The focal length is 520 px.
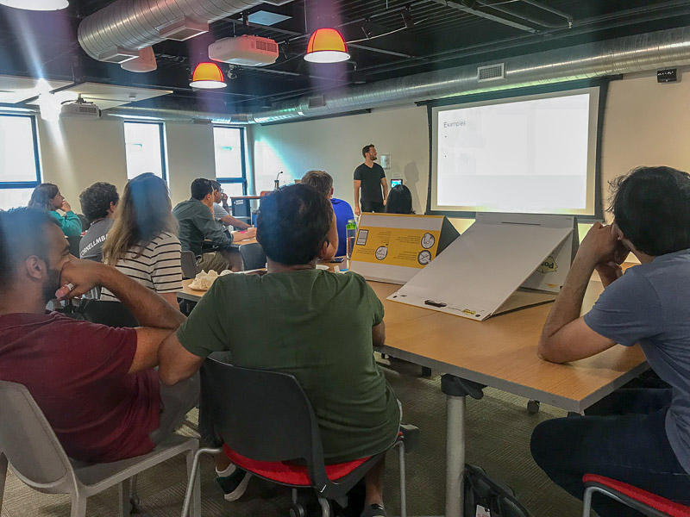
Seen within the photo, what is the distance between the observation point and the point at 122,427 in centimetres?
141

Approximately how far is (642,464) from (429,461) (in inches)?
48.1

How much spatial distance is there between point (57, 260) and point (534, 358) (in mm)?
1300

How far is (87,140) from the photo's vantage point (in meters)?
8.22

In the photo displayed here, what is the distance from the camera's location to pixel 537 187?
620cm

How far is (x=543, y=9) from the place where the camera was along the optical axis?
5016mm

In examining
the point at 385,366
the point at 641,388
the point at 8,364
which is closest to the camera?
the point at 8,364

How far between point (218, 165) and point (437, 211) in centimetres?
502

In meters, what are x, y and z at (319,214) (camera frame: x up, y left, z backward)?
(0.12, 0.07, -1.39)

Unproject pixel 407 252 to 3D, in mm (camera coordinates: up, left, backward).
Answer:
(31, -295, -2469)

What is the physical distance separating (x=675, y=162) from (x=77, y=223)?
5804mm

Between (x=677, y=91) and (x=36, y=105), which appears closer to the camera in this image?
(x=677, y=91)

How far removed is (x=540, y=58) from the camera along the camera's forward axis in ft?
17.7

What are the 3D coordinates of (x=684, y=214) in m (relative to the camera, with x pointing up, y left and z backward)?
(0.11, -0.82, -1.26)

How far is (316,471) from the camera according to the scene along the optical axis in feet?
4.17

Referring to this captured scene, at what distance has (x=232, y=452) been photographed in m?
1.48

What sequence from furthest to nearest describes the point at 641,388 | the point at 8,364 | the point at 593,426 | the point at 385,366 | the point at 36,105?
the point at 36,105
the point at 385,366
the point at 641,388
the point at 593,426
the point at 8,364

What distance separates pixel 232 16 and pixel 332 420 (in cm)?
480

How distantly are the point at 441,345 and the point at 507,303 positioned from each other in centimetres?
54

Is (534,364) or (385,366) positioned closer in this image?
(534,364)

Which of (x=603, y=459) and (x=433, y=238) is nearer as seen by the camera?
(x=603, y=459)

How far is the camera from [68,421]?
129 cm

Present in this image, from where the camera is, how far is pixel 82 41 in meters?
4.60
